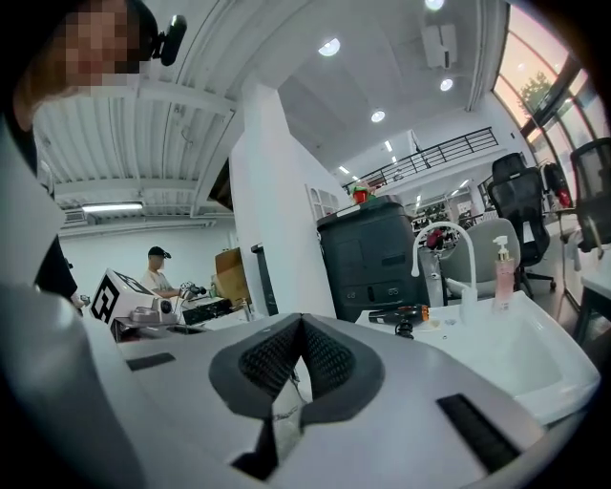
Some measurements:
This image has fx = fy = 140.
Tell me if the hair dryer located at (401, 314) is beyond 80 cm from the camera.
No
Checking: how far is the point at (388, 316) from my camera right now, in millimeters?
515 mm
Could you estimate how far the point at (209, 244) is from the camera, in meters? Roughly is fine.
2.99 m
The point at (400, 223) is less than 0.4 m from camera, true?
No
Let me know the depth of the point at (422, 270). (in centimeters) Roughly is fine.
65 cm
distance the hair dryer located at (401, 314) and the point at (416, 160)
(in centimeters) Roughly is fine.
673 cm
